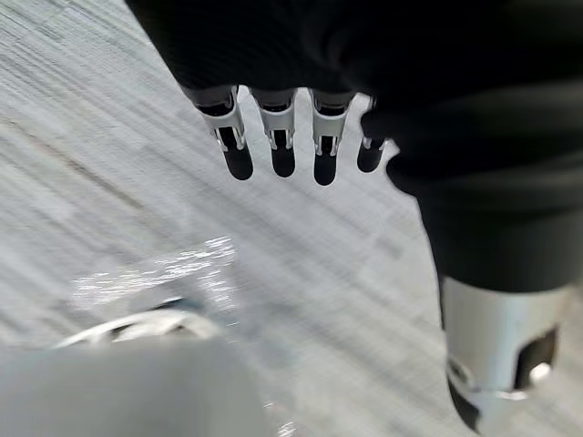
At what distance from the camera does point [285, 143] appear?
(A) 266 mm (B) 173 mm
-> B
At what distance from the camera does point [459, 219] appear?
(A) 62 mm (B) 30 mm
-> A
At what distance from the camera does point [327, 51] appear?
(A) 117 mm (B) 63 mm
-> B
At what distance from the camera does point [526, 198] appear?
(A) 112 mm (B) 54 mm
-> B
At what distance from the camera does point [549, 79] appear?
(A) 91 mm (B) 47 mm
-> B
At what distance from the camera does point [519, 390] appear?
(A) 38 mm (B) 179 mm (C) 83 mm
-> C
